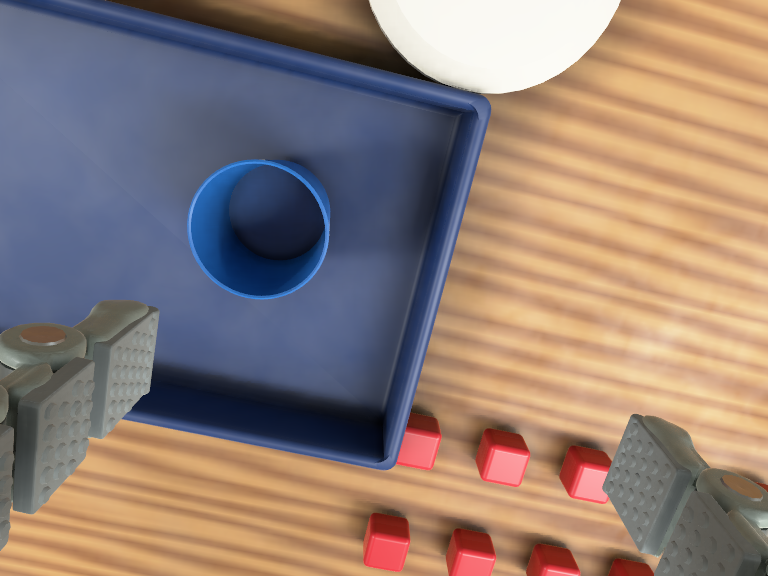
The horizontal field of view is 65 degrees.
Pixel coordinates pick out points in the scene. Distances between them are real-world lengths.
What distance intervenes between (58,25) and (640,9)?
324 mm

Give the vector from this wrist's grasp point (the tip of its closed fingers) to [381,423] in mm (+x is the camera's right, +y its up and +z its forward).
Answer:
(-3, -61, 248)

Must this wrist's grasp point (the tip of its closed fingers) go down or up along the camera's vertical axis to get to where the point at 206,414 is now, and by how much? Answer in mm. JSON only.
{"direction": "down", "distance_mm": 48}

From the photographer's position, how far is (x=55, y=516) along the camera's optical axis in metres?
0.416

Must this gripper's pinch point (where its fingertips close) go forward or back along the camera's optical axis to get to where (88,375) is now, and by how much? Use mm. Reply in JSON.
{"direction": "back", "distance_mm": 36}

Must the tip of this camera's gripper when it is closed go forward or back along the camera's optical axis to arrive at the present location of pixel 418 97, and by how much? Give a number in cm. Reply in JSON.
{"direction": "forward", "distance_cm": 16.6}

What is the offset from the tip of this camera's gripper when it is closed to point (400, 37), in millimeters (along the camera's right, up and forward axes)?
(7, 151, 148)

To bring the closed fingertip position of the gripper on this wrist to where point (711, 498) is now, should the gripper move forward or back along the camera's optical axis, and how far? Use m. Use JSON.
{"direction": "back", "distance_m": 0.031}

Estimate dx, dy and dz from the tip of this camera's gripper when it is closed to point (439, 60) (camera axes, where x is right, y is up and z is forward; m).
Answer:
(0.026, 0.140, 0.148)

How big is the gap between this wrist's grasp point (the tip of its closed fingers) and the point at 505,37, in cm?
21.4

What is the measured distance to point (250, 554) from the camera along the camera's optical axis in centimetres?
42.8

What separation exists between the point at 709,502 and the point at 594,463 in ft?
0.959

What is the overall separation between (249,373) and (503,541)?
218 millimetres

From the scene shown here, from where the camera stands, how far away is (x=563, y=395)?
40.0 cm

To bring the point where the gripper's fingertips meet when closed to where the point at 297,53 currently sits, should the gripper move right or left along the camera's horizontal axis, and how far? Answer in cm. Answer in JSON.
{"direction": "left", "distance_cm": 4.4}

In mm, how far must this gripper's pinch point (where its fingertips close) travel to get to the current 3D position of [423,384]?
253

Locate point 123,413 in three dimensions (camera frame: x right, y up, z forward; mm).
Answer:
(-58, -28, 134)

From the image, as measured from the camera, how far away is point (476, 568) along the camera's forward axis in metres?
0.404

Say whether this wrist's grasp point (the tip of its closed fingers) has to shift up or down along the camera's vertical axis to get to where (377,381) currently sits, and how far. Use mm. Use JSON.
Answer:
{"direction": "down", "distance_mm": 33}

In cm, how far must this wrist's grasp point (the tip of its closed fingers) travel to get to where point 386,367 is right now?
24.0
